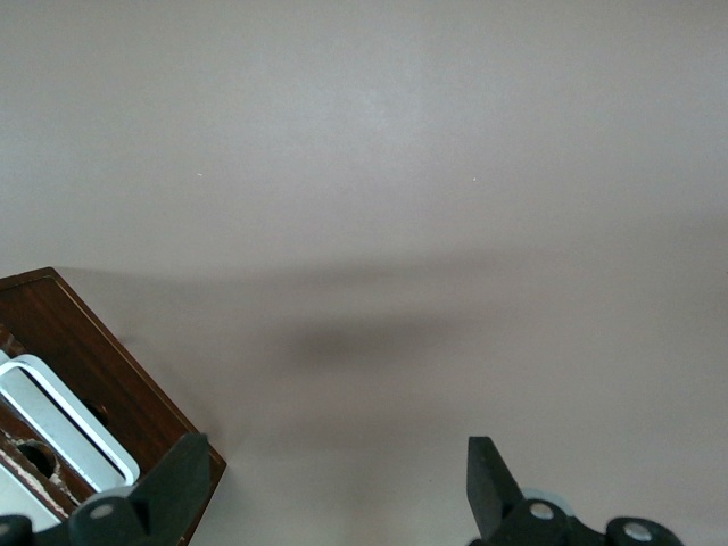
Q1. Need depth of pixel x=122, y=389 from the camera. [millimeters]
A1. 540

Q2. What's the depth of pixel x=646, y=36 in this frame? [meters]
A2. 0.478

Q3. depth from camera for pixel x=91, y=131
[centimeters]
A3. 50.0

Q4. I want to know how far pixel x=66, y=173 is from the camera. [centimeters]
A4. 51.2

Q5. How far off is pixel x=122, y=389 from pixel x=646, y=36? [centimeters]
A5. 72.8

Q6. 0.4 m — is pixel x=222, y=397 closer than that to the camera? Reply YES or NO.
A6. NO

